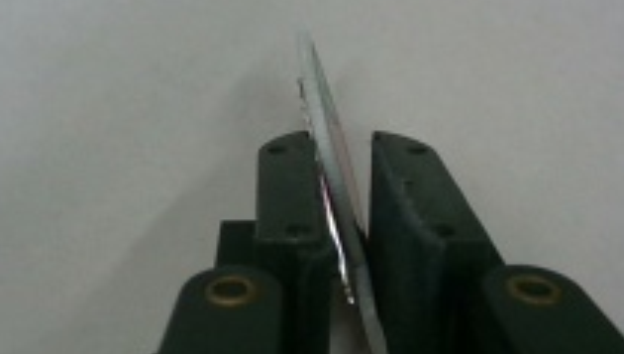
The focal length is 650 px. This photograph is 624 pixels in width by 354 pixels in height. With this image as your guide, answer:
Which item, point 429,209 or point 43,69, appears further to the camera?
point 43,69

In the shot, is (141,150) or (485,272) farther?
(141,150)

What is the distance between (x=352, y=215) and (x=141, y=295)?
4.4 cm

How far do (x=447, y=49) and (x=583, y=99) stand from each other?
3.0 cm

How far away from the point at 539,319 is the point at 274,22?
0.093 meters

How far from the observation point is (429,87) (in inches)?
5.31

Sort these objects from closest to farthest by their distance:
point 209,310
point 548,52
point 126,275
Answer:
point 209,310
point 126,275
point 548,52

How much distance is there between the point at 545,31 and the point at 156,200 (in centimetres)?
9.0

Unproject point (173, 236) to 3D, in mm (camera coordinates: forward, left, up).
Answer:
(122, 26, -11)

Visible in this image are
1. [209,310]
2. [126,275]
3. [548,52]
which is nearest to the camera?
[209,310]

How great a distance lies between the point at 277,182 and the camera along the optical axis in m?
0.090

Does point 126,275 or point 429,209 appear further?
point 126,275

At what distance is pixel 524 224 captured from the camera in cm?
12.4

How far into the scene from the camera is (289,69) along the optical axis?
13.6 centimetres

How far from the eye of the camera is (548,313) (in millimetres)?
68

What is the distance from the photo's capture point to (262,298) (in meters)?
0.071

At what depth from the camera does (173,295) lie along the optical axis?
0.117 meters

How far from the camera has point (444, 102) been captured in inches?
5.26

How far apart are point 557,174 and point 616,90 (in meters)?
0.024

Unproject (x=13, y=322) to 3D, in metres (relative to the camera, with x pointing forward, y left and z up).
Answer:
(0.115, 0.054, -0.026)

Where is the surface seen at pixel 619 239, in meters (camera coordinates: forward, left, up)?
(0.124, -0.058, -0.012)

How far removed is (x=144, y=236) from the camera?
121 millimetres

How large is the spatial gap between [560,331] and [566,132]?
0.075 m
